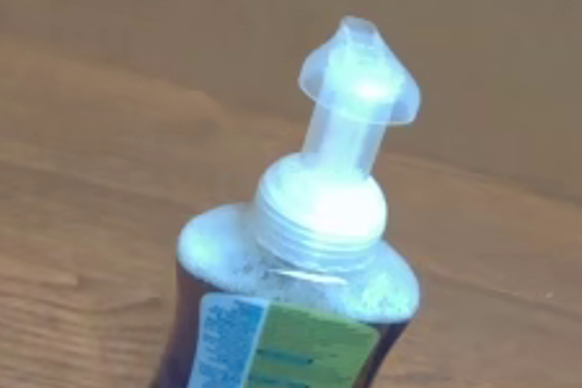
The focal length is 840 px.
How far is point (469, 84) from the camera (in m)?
0.589
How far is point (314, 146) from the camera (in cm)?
25.0
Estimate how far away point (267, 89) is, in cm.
59.7
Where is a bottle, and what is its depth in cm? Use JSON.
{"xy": [293, 280], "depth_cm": 25.6}
